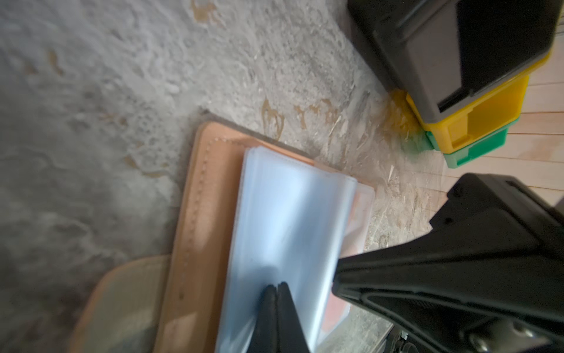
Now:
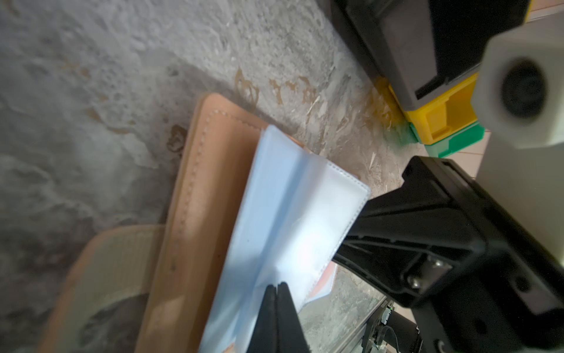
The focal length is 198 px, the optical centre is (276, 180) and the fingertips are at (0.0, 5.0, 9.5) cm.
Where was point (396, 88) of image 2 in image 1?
[417, 102]
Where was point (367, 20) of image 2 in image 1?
[394, 42]
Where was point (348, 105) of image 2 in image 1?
[368, 121]
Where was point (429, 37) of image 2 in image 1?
[456, 52]
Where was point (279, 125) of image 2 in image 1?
[302, 149]
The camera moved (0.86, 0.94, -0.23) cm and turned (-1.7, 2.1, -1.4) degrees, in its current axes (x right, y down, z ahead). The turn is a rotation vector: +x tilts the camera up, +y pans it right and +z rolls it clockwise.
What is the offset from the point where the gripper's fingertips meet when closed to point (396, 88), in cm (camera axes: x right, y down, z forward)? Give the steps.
In image 1: (417, 102)
Lens distortion: small
With the camera's turn undone = (417, 102) rotated by (1.7, -2.1, 1.4) degrees = (410, 101)
Disparity in x = 410 - 396 = 14 px
Pixels from centre = 410 - 276 = 134 px
Depth = (focal length * move right - pixels from centre * move ahead) / disparity = (198 * 0.86 - 134 * (-0.23)) / 14 = (170.28 - (-30.82)) / 14 = 201.1 / 14 = 14.4 cm
Right of the camera ~ 8.8 cm
Down from the camera ~ -6.3 cm
From the fingertips = (right, down, depth) - fingertips = (8.8, -6.3, 14.4) - (0.0, 5.0, 9.5) = (8.8, -11.3, 4.9) cm
Between the fingers? no
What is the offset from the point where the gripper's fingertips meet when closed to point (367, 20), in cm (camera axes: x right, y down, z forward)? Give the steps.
In image 1: (394, 42)
Lens distortion: small
With the camera's turn undone = (394, 42) rotated by (1.7, -2.1, 1.4) degrees = (390, 39)
Disparity in x = 390 - 367 = 23 px
Pixels from centre = 390 - 276 = 114 px
Depth = (focal length * move right - pixels from centre * move ahead) / disparity = (198 * 0.86 - 114 * (-0.23)) / 23 = (170.28 - (-26.22)) / 23 = 196.5 / 23 = 8.5 cm
Right of the camera ~ 4.0 cm
Down from the camera ~ -6.5 cm
From the fingertips = (right, down, depth) - fingertips = (4.0, -6.5, 8.5) - (0.0, 5.0, 9.5) = (4.0, -11.5, -1.0) cm
Between the fingers? no
